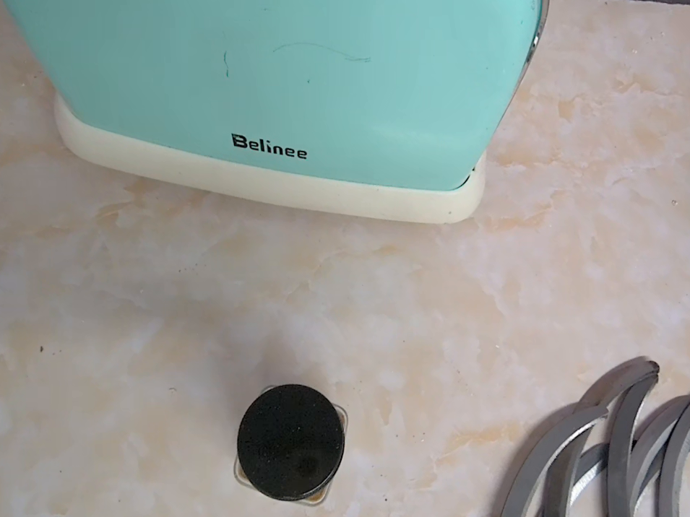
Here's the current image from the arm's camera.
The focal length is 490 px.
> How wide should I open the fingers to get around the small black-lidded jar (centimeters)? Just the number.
4.2
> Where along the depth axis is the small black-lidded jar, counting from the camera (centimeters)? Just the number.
19.0
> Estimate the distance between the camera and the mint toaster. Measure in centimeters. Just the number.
20.7
